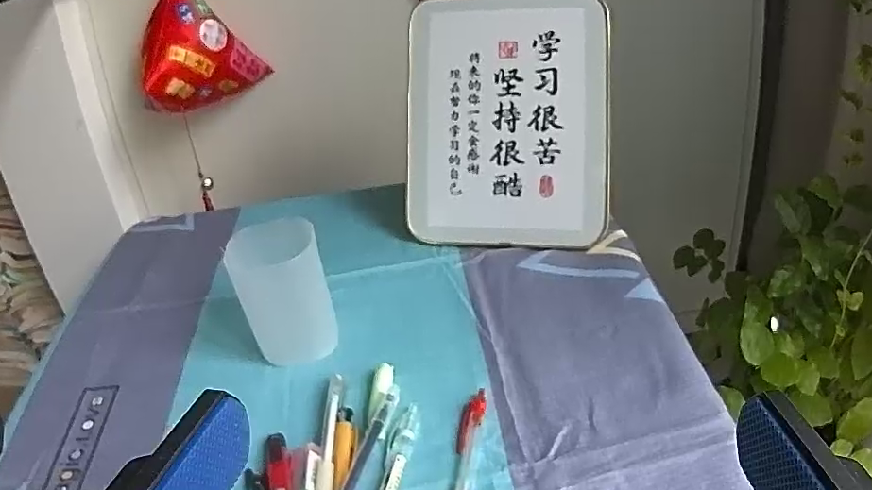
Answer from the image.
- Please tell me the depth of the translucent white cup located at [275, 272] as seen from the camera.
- Its depth is about 38.3 centimetres.
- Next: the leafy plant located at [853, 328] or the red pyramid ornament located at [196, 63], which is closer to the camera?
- It looks like the leafy plant is nearer.
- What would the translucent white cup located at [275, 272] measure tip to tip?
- Looks like 11.3 centimetres.
